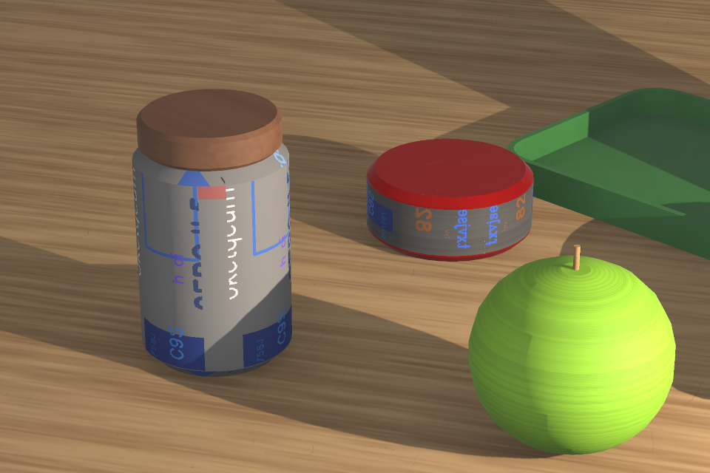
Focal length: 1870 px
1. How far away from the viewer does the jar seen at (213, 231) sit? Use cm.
The depth at the jar seen at (213, 231) is 78.7 centimeters.
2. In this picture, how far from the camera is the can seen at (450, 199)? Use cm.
The depth at the can seen at (450, 199) is 91.5 centimeters.
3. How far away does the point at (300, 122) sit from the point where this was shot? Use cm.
The picture puts the point at (300, 122) at a depth of 110.2 centimeters.
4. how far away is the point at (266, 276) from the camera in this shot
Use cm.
The estimated depth of the point at (266, 276) from the camera is 80.8 centimeters.
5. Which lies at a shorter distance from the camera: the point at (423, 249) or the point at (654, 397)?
Comparing the point at (423, 249) and the point at (654, 397), the smaller distance from the camera belongs to the point at (654, 397).
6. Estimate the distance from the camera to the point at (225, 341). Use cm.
The range from the camera to the point at (225, 341) is 81.0 centimeters.
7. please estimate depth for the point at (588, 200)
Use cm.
Measured from the camera, the point at (588, 200) is 97.6 centimeters away.
